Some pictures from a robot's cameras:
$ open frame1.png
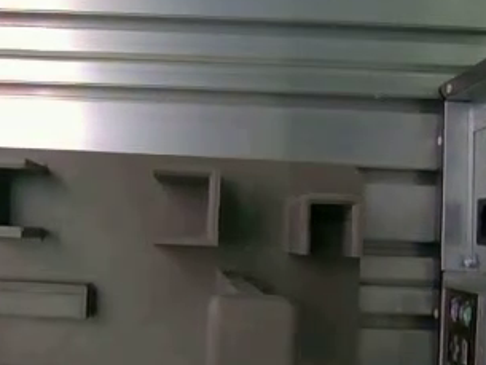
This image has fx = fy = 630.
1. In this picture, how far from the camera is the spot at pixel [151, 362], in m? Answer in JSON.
{"answer_m": 0.329}
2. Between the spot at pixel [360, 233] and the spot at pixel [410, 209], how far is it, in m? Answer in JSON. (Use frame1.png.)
{"answer_m": 0.062}
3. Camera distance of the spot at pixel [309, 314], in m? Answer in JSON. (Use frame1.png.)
{"answer_m": 0.338}
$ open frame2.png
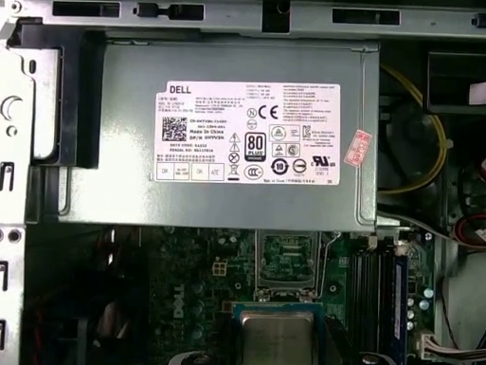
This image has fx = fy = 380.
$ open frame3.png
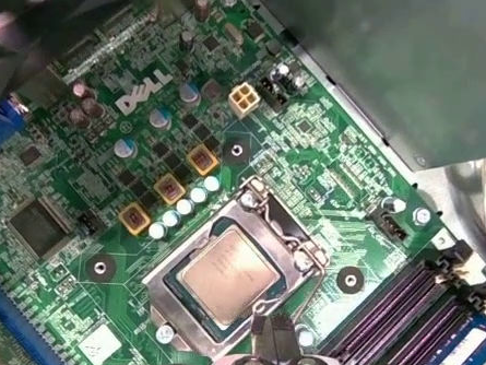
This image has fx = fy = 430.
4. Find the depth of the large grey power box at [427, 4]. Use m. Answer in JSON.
{"answer_m": 0.121}
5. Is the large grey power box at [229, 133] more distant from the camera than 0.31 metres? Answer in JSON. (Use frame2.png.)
{"answer": false}
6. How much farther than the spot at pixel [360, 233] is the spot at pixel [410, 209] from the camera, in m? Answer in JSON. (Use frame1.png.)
{"answer_m": 0.049}
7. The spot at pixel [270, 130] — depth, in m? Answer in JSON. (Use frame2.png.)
{"answer_m": 0.157}
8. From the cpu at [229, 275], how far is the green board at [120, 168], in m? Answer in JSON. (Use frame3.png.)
{"answer_m": 0.064}
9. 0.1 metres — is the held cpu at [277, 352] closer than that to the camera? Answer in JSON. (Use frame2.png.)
{"answer": false}
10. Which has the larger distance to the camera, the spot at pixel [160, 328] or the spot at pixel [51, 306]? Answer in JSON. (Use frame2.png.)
{"answer": "spot at pixel [160, 328]"}
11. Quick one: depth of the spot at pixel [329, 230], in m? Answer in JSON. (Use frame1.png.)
{"answer_m": 0.331}
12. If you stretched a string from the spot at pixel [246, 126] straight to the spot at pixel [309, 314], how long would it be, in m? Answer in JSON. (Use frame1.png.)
{"answer_m": 0.108}
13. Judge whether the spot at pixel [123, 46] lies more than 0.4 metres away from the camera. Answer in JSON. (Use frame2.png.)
{"answer": false}
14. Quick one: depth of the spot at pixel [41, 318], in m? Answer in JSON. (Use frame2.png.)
{"answer_m": 0.159}
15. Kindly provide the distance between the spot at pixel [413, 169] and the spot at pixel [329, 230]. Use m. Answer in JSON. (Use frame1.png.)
{"answer_m": 0.064}
